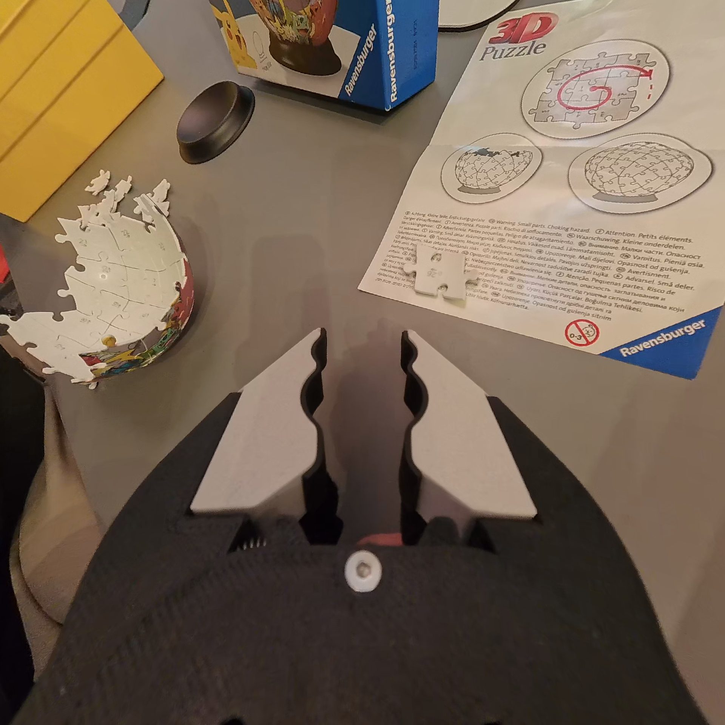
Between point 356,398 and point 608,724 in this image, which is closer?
point 608,724

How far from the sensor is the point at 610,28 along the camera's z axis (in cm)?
16.6

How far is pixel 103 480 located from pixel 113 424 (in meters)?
0.038

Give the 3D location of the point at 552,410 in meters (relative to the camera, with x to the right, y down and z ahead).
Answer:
(0.078, 0.020, 0.125)

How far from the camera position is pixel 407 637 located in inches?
1.69

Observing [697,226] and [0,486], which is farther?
[0,486]

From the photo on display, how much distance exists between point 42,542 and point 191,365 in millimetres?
152

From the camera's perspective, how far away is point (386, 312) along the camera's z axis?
16.7 cm

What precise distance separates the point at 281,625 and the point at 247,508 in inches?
0.94

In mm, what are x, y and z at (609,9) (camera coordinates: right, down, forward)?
(138, -197, 170)

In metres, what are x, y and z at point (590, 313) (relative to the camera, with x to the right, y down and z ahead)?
(0.098, -0.021, 0.130)

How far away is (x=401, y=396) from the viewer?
0.493 ft

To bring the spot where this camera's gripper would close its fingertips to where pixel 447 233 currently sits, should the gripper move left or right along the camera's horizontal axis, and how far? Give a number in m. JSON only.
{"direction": "right", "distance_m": 0.046}

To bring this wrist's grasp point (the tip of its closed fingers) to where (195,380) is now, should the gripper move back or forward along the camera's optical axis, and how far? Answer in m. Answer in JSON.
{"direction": "forward", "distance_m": 0.053}

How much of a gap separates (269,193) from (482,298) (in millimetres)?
185

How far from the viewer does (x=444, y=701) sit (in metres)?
0.038

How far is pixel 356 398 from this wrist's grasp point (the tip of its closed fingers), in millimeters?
34

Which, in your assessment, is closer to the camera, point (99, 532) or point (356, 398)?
point (356, 398)

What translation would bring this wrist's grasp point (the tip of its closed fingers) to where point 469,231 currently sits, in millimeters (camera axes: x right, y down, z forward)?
(57, -56, 10)

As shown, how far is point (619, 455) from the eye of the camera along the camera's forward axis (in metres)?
0.113

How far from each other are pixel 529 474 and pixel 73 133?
0.565 meters

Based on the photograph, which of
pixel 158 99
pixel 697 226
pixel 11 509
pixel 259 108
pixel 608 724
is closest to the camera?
pixel 608 724

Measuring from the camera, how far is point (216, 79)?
322 millimetres

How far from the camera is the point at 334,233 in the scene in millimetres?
198

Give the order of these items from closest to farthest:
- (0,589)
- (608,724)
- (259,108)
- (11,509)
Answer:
(608,724) < (0,589) < (11,509) < (259,108)

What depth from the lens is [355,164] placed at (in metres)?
0.210

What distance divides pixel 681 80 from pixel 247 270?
0.255 m
